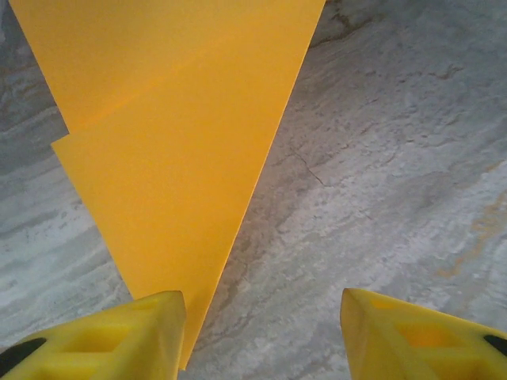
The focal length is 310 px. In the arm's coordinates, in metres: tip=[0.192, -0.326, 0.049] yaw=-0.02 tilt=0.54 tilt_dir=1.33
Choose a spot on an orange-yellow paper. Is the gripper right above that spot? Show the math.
Orange-yellow paper: pixel (164, 170)
Going straight down, the gripper lands at: (251, 283)
Offset right in the image: about -0.035 m
Offset up in the image: about 0.045 m
Image right, in the arm's axes = (cos(yaw), sin(yaw)) = (cos(-0.02), sin(-0.02)) = (1.000, -0.020)
Image up, in the arm's axes = (-sin(yaw), cos(yaw)) = (0.020, 1.000)
Move = offset right * image right + offset up * image up = -0.035 * (1.000, -0.020) + 0.045 * (0.020, 1.000) = (-0.034, 0.046) m
Goal = tip + move = (0.192, -0.326) + (-0.034, 0.046) = (0.158, -0.280) m
Distance to move = sqrt((-0.034)^2 + 0.046^2) = 0.057 m
Lined up (within 0.02 m)? 0.057 >= 0.02, so no
